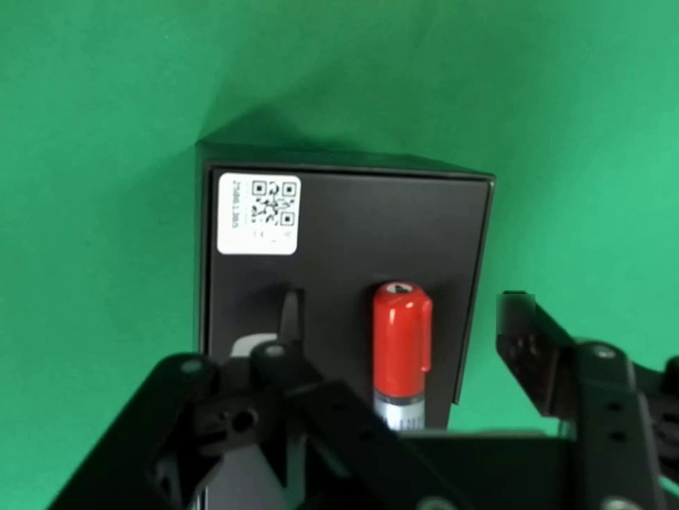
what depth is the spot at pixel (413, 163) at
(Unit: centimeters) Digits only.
19.9
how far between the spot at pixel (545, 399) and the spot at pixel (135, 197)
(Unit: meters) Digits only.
0.177
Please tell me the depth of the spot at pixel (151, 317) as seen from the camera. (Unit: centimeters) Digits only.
23.8
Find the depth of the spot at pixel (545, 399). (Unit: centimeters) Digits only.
13.8
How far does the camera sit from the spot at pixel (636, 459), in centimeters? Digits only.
8.3
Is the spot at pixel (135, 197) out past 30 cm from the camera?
no
